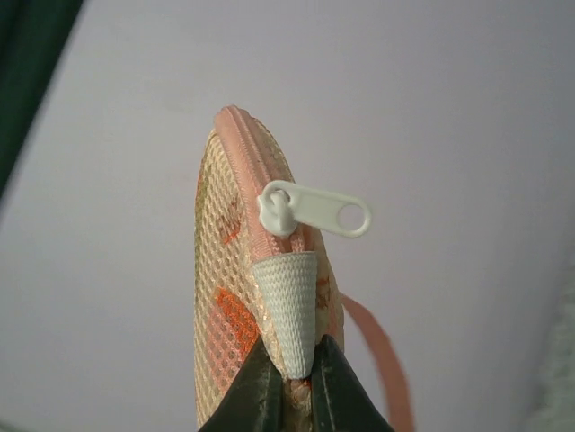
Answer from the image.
Prompt: How far do you reckon the spot at pixel [163, 40] is from the spot at pixel [167, 145]? Give it in mm. Use a full sentence.
Response: The distance from the spot at pixel [163, 40] to the spot at pixel [167, 145] is 191 mm.

Prompt: Report the depth value at the spot at pixel [133, 77]. Give it in mm. Use a full sentence.
Response: The spot at pixel [133, 77] has a depth from the camera of 691 mm.

Prompt: Hey, which is nearer the camera, the spot at pixel [269, 214] or the spot at pixel [422, 125]? Use a full sentence.
Response: When the spot at pixel [269, 214] and the spot at pixel [422, 125] are compared by distance to the camera, the closer is the spot at pixel [269, 214].

Prompt: How far off is the spot at pixel [163, 40] from whoever took this picture? Give it in mm. Use a full sentence.
Response: From the lens, the spot at pixel [163, 40] is about 693 mm away.

Prompt: How far into the scene is the spot at pixel [524, 54], counting from the camera? Give it in mm. Use a full sentence.
Response: The spot at pixel [524, 54] has a depth from the camera of 653 mm.

